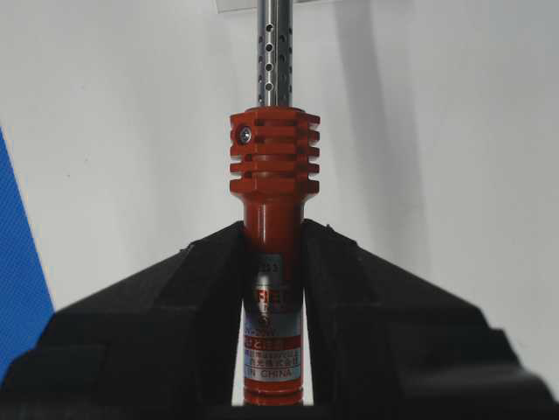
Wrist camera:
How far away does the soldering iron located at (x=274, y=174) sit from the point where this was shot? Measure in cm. Its depth is about 14.8 centimeters.
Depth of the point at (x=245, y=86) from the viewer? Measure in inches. About 8.0 inches from the camera.
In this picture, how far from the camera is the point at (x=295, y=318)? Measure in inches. Depth: 5.9 inches.
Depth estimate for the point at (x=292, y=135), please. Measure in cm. 14.7 centimeters.
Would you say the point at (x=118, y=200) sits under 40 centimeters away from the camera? Yes.
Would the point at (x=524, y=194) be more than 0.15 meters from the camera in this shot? Yes.
